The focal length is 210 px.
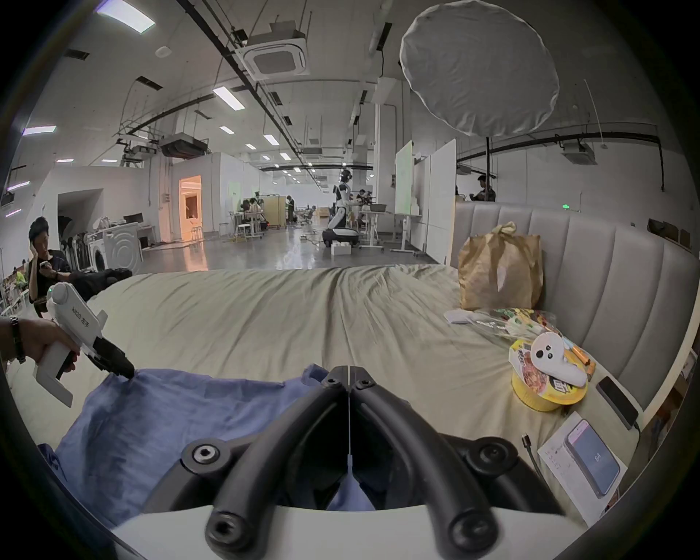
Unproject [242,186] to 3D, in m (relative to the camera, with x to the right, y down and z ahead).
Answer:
(-3.852, -3.348, 6.290)

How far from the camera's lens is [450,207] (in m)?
2.423

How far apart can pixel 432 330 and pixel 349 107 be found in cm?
735.9

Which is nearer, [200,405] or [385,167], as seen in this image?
[200,405]

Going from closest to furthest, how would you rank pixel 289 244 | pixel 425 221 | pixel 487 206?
pixel 487 206
pixel 425 221
pixel 289 244

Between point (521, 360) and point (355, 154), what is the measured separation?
295.62 inches

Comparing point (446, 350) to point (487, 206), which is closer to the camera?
point (446, 350)

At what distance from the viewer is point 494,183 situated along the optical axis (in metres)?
5.984

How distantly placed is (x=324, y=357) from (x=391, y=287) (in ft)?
1.441

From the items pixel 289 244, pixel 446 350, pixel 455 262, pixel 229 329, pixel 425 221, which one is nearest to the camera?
pixel 446 350

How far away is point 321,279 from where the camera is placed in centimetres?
81.4

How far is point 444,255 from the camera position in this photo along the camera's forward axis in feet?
8.856

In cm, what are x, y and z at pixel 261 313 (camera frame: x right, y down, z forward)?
(-24.8, 9.4, 54.1)

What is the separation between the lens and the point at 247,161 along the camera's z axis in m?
6.247

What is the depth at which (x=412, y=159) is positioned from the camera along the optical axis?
3301mm

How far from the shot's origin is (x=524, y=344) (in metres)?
0.304

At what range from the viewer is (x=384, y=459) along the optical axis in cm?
6.1

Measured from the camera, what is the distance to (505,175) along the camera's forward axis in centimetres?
533.2

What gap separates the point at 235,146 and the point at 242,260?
18.152 ft

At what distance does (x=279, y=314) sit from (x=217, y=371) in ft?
0.817

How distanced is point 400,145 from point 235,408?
654.2 centimetres

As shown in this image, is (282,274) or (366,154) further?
(366,154)

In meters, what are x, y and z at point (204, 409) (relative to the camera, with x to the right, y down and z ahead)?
(-0.229, 0.202, 0.229)
